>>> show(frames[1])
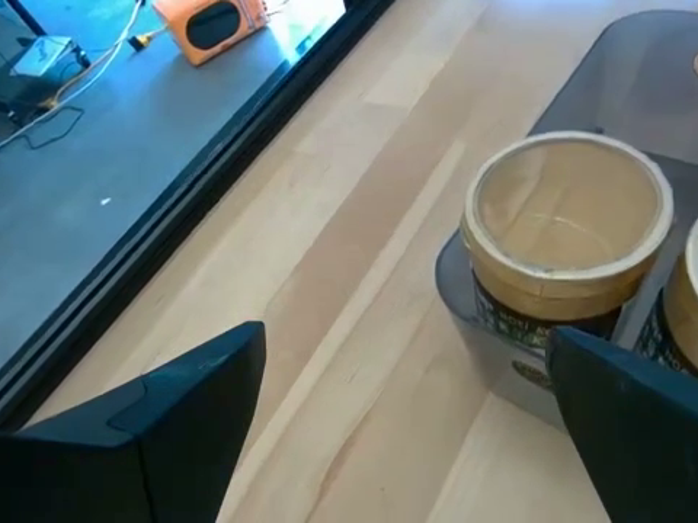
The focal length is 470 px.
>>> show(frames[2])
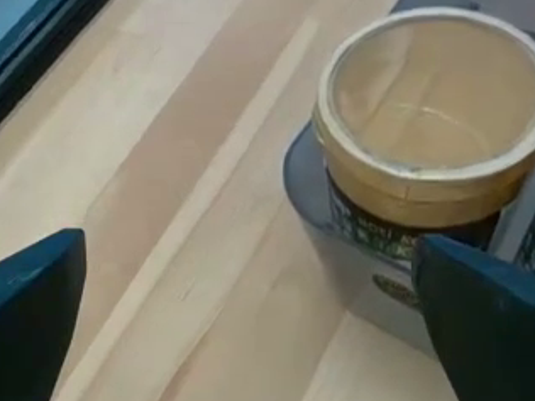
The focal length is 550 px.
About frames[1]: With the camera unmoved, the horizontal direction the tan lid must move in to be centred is left.
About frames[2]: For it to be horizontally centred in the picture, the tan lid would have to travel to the left.
